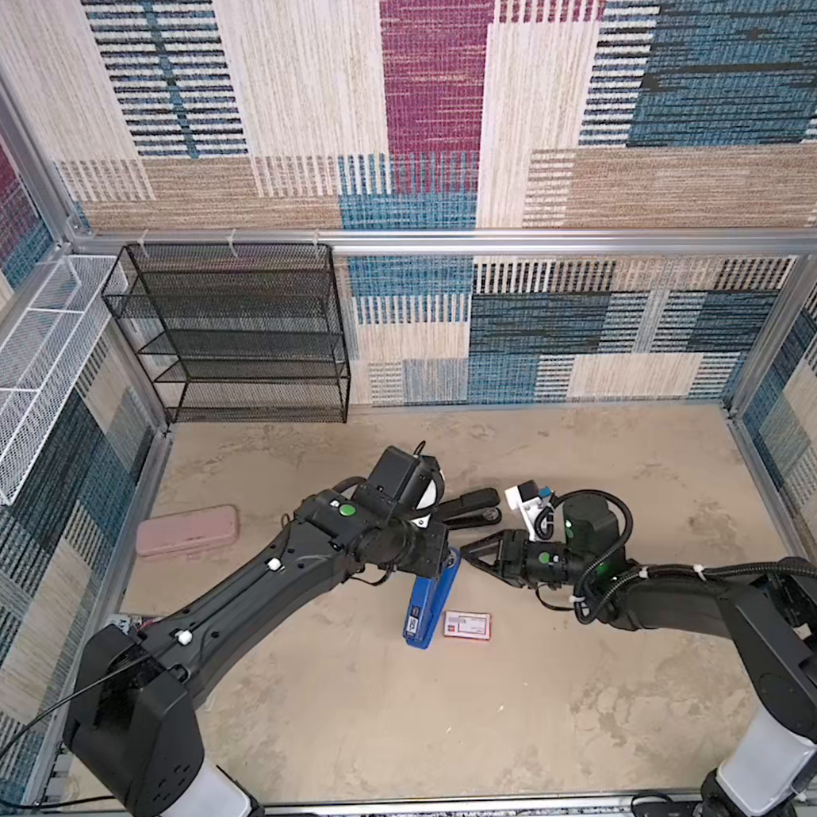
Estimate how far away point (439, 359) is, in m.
1.20
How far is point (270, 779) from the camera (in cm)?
79.8
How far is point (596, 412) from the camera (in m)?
1.25
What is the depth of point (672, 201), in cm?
95.7
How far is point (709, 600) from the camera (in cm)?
57.3
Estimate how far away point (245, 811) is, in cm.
64.2
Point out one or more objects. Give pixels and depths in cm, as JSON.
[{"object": "black wire shelf rack", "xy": [226, 333], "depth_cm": 113.1}]
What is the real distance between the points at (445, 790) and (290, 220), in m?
0.87
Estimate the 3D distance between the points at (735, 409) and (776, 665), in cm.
90.3
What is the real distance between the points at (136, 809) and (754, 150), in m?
1.10
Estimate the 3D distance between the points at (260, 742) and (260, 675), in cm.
9.0
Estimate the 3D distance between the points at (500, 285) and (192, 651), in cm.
83.7
